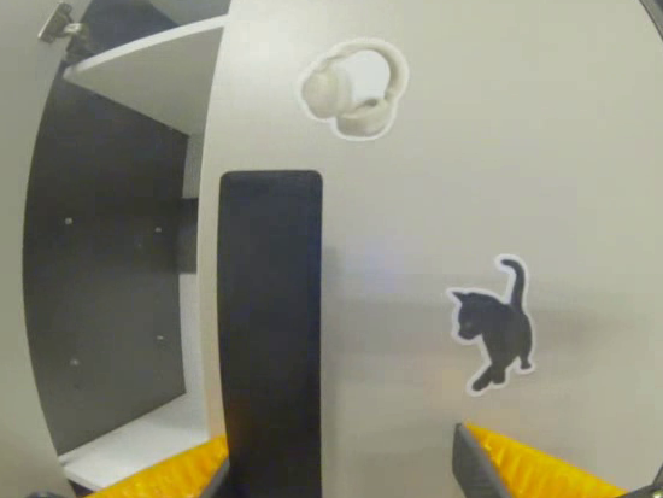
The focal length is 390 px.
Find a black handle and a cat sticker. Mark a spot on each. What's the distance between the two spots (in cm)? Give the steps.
Black handle: at (270, 349), depth: about 11.4 cm
Cat sticker: at (496, 326), depth: about 14.0 cm
Difference across the image: about 8.1 cm
Depth difference = 14.0 - 11.4 = 2.6 cm
Distance = sqrt(difference across the image^2 + depth difference^2) = sqrt(8.1^2 + 2.6^2) = 8.5 cm
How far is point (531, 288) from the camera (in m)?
0.14
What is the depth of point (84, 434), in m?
0.30
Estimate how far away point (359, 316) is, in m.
0.14
